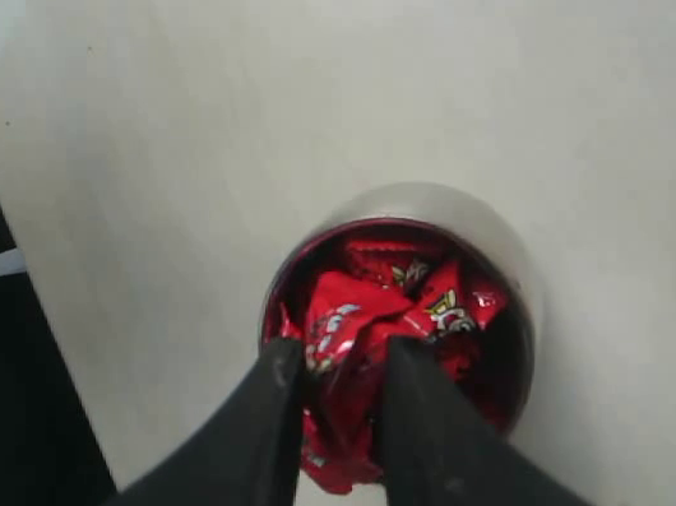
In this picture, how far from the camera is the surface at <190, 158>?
0.243 m
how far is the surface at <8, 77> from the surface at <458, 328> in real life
0.212 m
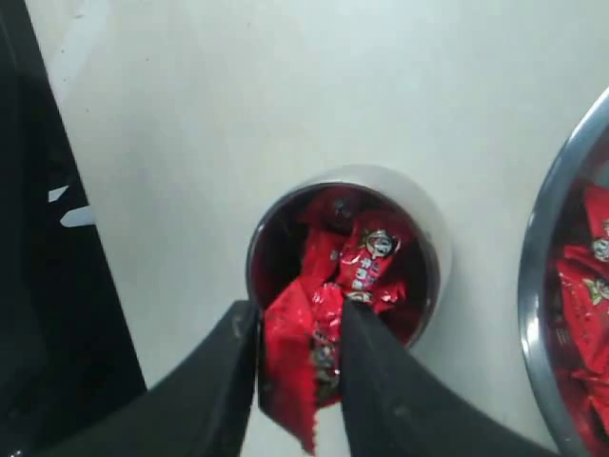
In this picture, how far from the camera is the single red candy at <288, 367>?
0.108 m
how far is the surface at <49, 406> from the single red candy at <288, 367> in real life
0.343 m
